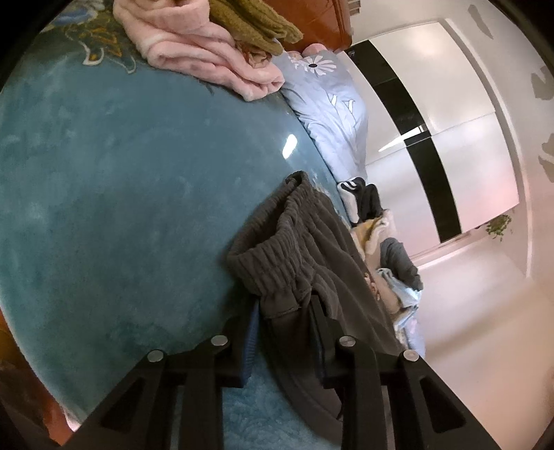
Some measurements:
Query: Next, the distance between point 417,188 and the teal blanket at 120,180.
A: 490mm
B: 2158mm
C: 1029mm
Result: B
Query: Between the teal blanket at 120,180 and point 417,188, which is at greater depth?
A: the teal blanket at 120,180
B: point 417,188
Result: B
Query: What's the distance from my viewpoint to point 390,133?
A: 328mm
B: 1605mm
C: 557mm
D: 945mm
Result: B
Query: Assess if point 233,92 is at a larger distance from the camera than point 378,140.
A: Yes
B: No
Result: B
